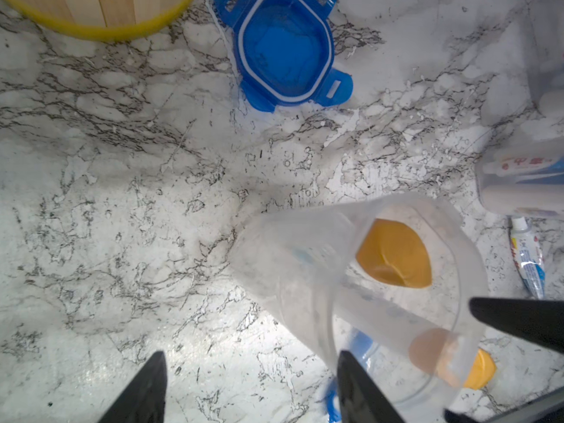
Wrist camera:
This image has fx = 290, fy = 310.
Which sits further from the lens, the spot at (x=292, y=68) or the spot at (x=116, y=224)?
The spot at (x=292, y=68).
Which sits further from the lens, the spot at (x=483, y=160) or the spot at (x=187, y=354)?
The spot at (x=483, y=160).
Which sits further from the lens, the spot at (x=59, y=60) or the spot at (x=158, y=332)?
The spot at (x=158, y=332).
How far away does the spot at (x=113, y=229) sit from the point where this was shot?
18.8 centimetres.
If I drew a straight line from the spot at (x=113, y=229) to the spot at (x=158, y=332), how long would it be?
7.8 centimetres.
